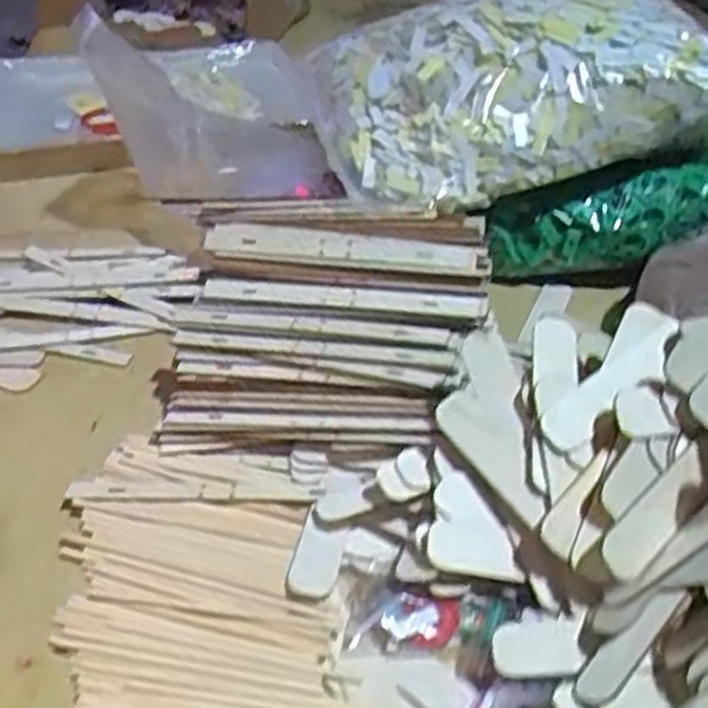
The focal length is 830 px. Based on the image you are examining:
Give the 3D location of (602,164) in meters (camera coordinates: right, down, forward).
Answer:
(0.204, -0.156, 0.668)

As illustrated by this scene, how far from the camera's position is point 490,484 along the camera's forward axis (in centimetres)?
47.0

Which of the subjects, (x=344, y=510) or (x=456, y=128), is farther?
(x=456, y=128)

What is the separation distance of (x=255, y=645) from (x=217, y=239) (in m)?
0.299

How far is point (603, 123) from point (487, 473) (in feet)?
1.135

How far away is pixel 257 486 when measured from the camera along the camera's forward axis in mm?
552

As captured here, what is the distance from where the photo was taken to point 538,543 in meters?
0.452

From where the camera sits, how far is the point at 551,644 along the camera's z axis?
43.4 cm

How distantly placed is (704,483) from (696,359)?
0.223 ft

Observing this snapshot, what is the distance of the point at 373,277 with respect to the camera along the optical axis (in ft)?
1.934

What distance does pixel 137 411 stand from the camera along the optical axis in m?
0.632

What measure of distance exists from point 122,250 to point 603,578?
530 millimetres

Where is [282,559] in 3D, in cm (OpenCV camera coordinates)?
(-4.3, 12.3, 50.1)

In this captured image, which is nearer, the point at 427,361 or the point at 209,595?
the point at 209,595

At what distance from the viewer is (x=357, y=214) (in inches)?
25.56

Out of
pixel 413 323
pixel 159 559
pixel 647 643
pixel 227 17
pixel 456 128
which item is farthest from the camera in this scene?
pixel 227 17

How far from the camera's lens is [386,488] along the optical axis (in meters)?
0.497

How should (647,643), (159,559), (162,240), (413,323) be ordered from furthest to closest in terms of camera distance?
(162,240) > (413,323) > (159,559) > (647,643)

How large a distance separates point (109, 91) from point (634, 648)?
2.041 feet

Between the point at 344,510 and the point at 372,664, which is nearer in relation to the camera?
the point at 372,664

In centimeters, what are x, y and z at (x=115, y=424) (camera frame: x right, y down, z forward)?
(-17.3, 5.1, 60.8)

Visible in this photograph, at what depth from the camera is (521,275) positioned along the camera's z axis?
0.751 m

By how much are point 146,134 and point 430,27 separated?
0.891ft
